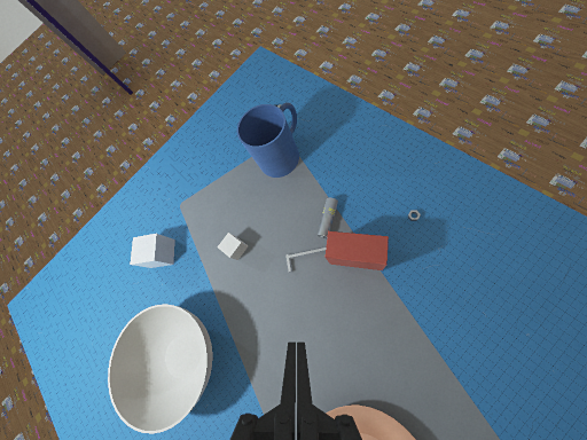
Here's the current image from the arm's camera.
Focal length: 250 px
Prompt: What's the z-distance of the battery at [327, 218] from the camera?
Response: about 434 mm

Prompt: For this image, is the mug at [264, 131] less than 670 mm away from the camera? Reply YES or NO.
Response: YES

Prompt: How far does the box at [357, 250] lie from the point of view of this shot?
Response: about 354 mm

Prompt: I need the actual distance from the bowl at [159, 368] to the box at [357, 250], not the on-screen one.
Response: about 397 mm

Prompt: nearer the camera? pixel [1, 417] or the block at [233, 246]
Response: the block at [233, 246]

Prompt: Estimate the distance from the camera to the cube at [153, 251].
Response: about 462 mm

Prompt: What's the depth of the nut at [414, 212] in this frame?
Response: about 418 mm

